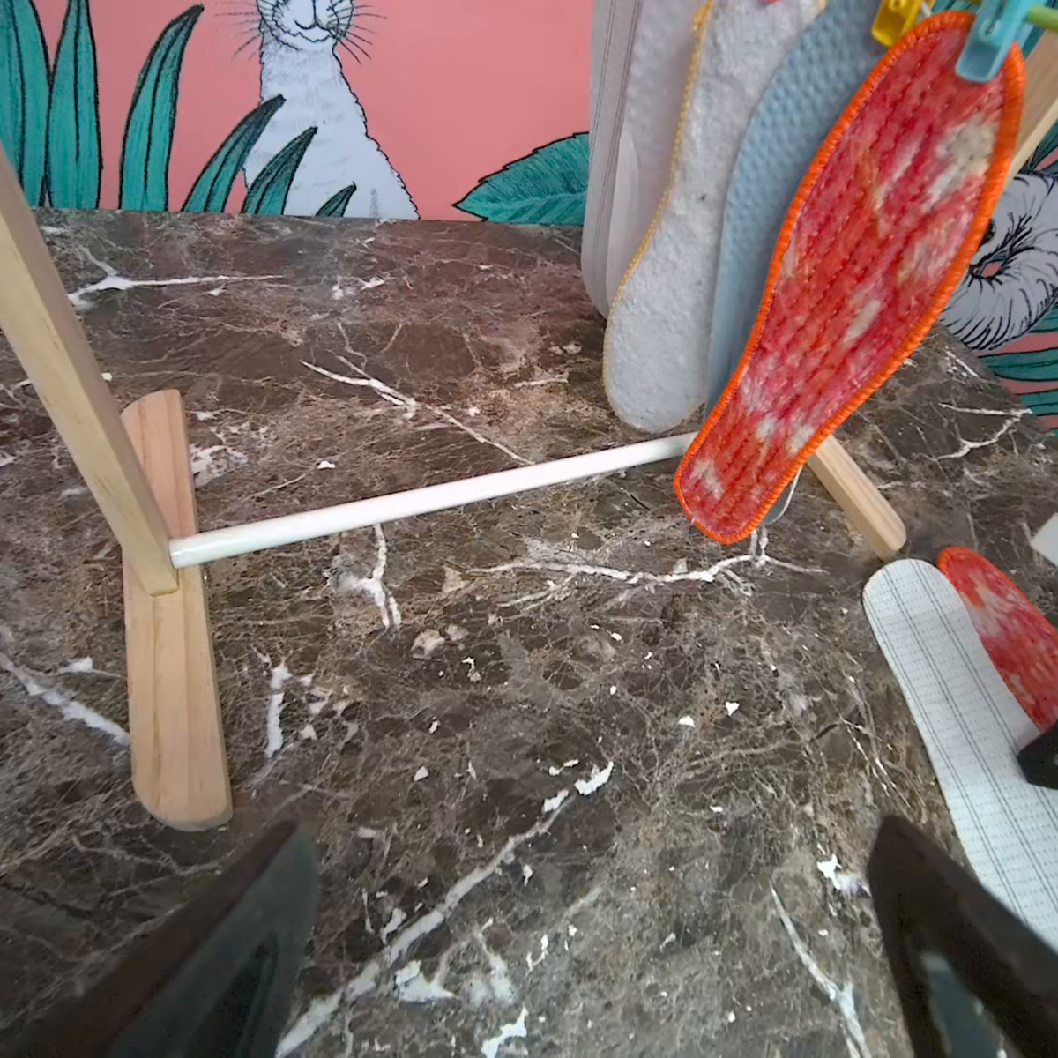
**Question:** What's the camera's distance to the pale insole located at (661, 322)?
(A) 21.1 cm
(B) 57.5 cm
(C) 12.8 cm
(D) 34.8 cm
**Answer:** (D) 34.8 cm

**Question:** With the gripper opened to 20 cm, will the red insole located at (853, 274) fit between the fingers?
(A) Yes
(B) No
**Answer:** (A) Yes

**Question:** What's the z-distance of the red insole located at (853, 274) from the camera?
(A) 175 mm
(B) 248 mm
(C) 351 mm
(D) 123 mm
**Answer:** (B) 248 mm

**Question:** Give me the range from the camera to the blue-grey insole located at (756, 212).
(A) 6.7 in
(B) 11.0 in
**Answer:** (B) 11.0 in

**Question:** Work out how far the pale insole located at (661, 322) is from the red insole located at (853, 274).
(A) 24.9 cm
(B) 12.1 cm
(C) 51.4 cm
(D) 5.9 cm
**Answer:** (B) 12.1 cm

